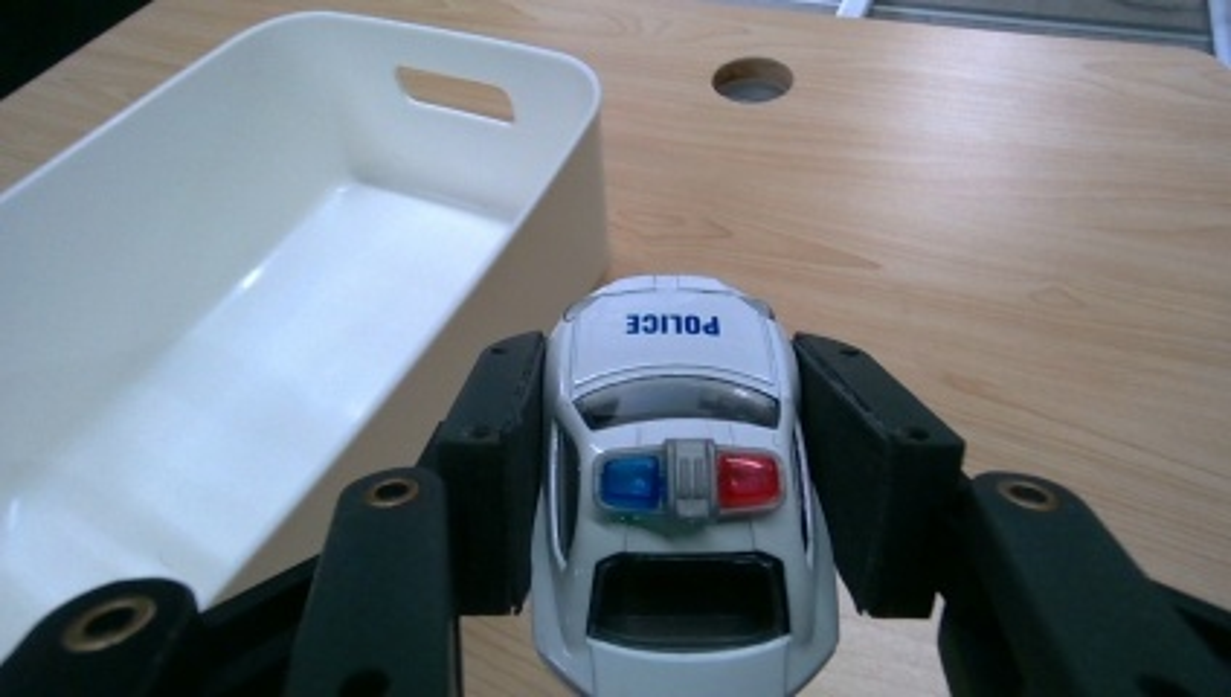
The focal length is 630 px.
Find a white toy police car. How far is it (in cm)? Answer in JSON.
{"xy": [686, 602], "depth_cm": 7.9}
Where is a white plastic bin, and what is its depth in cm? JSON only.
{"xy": [283, 242], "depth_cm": 34.5}
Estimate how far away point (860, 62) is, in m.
0.388
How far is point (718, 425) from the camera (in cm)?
8.2
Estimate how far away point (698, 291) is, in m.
0.100
